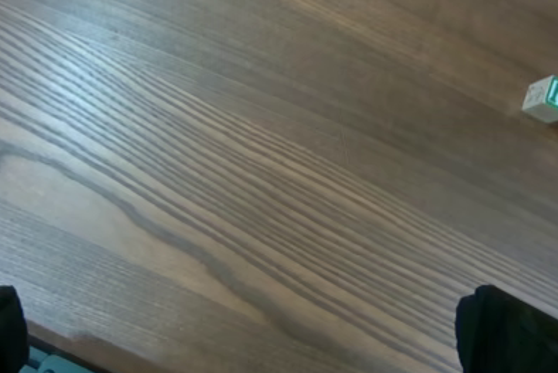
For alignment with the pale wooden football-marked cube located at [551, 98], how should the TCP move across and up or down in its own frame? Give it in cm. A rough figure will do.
The in-plane displacement from the gripper axis to the pale wooden football-marked cube located at [551, 98] amounts to 27 centimetres to the right and 7 centimetres down.
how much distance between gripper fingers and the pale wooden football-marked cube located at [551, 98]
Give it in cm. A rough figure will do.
Right now, the pale wooden football-marked cube located at [551, 98] is 42 centimetres from the gripper tips.
